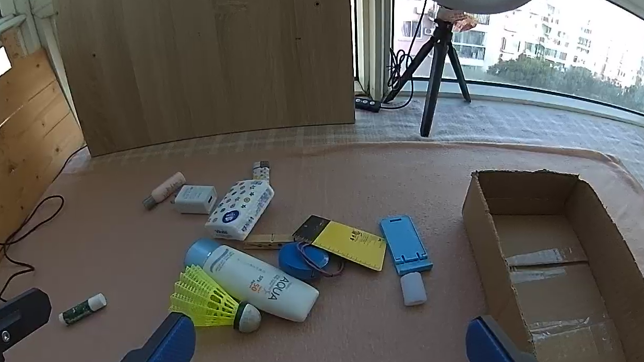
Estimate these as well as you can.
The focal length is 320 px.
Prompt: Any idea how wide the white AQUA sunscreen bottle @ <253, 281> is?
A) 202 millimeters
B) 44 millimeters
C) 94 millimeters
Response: B

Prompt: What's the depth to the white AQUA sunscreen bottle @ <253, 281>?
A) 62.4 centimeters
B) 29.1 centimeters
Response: B

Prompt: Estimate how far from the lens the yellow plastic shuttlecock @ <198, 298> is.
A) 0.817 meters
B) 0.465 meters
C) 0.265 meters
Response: C

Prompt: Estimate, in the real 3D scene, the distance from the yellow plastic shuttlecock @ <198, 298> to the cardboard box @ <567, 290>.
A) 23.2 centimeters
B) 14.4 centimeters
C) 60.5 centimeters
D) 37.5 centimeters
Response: D

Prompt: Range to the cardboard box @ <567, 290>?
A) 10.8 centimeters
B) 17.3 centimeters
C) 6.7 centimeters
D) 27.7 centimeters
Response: D

